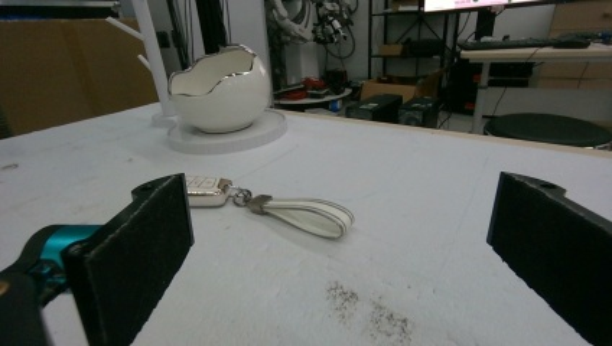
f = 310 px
<question>Camera distance of the strap located at [306, 214]?</question>
<answer>0.244 m</answer>
<question>What's the distance from my viewpoint to pixel [400, 28]?</question>
<answer>2.981 m</answer>
<question>does pixel [197, 111] sit closer to the lens than pixel [557, 203] does
True or false?</question>
<answer>False</answer>
